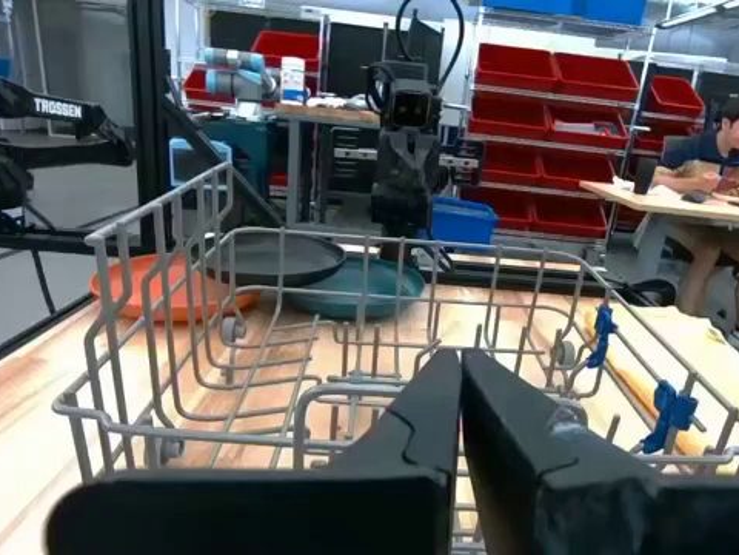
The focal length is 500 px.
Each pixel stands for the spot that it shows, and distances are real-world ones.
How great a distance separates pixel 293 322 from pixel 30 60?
18.019 feet

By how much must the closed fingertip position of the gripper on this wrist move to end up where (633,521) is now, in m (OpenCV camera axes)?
(0.000, -0.001, -0.072)

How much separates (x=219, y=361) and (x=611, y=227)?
12.703 feet

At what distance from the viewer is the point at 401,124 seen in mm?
596

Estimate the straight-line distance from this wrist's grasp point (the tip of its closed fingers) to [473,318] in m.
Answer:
0.543

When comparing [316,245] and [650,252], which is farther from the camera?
[650,252]

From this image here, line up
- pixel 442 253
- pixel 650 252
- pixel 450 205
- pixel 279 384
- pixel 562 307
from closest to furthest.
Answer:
pixel 279 384
pixel 562 307
pixel 442 253
pixel 650 252
pixel 450 205

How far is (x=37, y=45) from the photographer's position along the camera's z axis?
15.498 feet

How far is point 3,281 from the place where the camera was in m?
2.605

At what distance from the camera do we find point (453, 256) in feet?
2.847

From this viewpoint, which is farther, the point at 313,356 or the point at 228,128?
the point at 228,128

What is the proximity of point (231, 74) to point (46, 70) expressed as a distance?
352.1cm

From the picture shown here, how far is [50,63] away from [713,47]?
6.243 metres

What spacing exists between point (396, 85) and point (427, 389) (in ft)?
1.812

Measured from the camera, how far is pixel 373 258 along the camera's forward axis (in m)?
0.745

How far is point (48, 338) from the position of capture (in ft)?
1.687

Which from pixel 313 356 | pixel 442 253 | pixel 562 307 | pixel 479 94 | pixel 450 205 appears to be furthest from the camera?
pixel 479 94

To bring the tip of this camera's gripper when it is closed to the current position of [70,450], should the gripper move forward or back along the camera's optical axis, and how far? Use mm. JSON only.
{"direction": "forward", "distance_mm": 255}

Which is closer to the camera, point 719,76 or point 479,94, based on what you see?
point 479,94

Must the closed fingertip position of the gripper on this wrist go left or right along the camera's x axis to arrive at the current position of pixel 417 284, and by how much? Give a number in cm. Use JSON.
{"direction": "right", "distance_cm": 4.6}

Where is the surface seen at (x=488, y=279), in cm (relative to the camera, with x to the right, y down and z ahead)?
(18.5, 0.4, 75.8)

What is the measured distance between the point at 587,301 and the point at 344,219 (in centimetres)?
240.4

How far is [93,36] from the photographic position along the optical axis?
4.860m

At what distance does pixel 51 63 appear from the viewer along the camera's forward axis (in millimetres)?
4916

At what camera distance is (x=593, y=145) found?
11.239 feet

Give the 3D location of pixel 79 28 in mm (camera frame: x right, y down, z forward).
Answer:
(-2680, -2307, 4831)

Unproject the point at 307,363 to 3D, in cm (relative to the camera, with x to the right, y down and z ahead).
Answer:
(-5.9, 8.3, 48.8)
